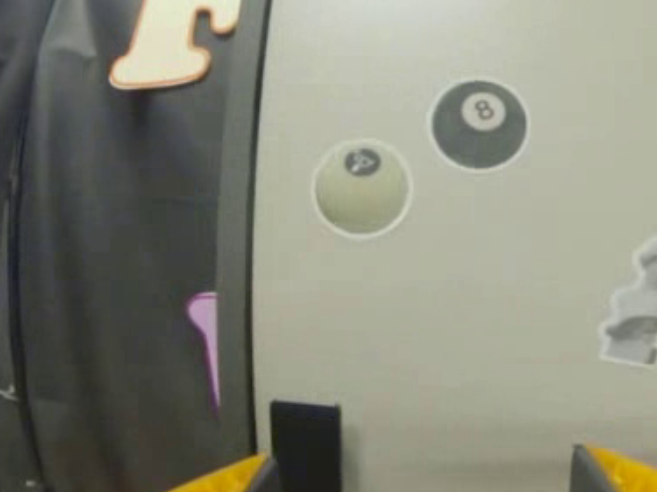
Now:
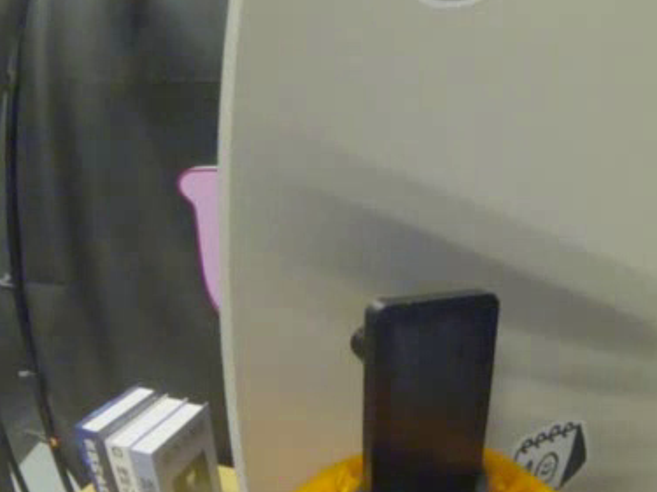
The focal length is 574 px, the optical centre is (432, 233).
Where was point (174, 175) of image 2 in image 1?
[182, 300]
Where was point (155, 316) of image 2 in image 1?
[163, 437]
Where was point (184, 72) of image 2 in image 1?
[189, 190]
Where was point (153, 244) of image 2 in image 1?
[161, 369]
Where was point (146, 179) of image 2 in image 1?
[152, 300]
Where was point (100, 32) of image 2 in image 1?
[103, 140]
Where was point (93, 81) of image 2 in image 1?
[95, 199]
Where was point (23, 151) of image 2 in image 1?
[30, 262]
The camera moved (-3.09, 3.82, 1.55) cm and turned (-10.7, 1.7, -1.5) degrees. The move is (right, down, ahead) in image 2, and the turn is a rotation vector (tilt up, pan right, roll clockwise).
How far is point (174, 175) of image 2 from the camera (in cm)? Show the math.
In image 1: (182, 300)
Lens distortion: too large to triangulate
Estimated depth ≈ 65.1 cm
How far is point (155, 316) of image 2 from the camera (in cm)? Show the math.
In image 1: (163, 437)
Lens distortion: too large to triangulate
Estimated depth ≈ 67.1 cm
